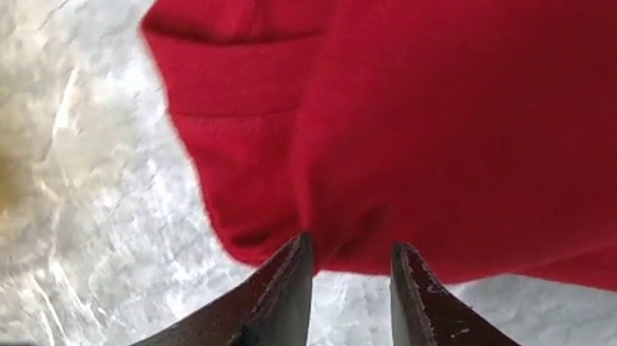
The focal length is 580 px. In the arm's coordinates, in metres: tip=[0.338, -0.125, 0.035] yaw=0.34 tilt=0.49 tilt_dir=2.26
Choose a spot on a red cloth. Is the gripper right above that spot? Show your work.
Red cloth: at (539, 51)
Going straight down, the gripper lands at: (361, 229)
Error right in the picture ~ 0.042 m
Error up in the picture ~ 0.051 m
Picture right, in the arm's axes = (cos(yaw), sin(yaw)) = (cos(0.34), sin(0.34)) = (0.943, 0.333)
Picture up, in the arm's axes = (-sin(yaw), cos(yaw)) = (-0.333, 0.943)
Move = error right * picture right + error up * picture up = 0.042 * (0.943, 0.333) + 0.051 * (-0.333, 0.943) = (0.023, 0.062) m
Goal = tip + move = (0.338, -0.125) + (0.023, 0.062) = (0.361, -0.063) m
Length of the move = sqrt(0.023**2 + 0.062**2) = 0.066 m
Lined up (within 0.02 m)? 0.066 >= 0.02, so no
